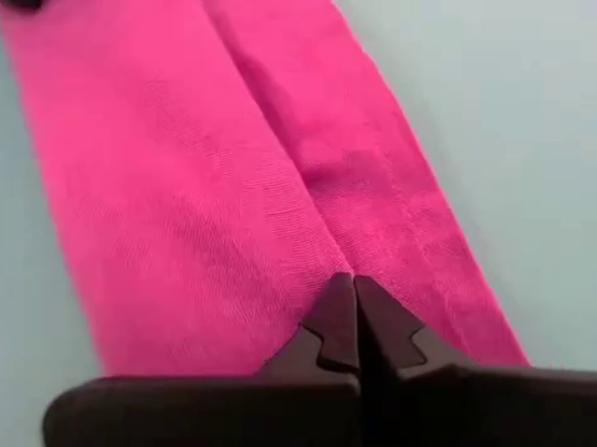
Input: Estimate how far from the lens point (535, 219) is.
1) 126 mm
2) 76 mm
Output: 1) 126 mm
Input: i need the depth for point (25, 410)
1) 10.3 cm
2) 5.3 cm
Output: 1) 10.3 cm
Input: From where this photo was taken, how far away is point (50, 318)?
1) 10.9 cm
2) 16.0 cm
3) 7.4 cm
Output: 1) 10.9 cm
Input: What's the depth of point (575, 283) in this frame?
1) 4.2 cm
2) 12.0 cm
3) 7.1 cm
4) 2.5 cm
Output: 2) 12.0 cm
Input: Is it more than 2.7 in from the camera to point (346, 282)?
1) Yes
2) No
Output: 1) Yes
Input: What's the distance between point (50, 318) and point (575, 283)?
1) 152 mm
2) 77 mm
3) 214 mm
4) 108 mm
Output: 1) 152 mm
